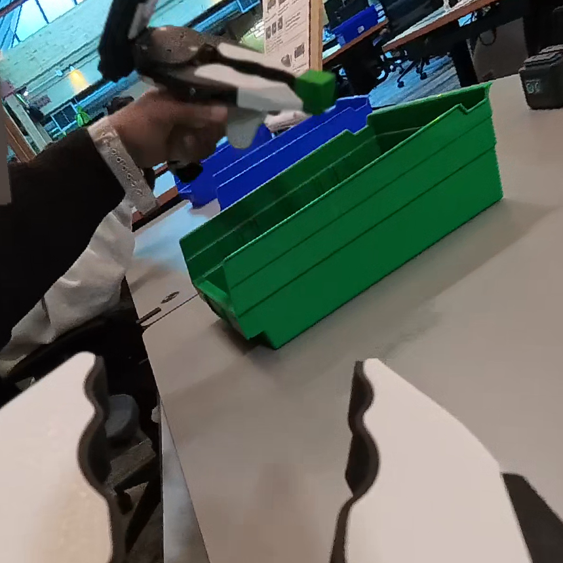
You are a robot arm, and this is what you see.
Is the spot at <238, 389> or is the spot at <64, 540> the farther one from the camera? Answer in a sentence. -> Of the spot at <238, 389> and the spot at <64, 540>, the one farther from the camera is the spot at <238, 389>.
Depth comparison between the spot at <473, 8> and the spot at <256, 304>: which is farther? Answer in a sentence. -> Out of the spot at <473, 8> and the spot at <256, 304>, the one further from the camera is the spot at <473, 8>.
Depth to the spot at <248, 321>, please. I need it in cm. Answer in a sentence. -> The range from the camera to the spot at <248, 321> is 47.5 centimeters.
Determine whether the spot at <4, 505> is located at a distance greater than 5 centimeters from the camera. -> yes
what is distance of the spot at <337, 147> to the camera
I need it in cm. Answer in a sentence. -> The image puts the spot at <337, 147> at a depth of 69.6 centimeters.
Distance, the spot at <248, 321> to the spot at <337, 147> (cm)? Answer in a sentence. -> Between the spot at <248, 321> and the spot at <337, 147>, the distance is 30.7 centimeters.
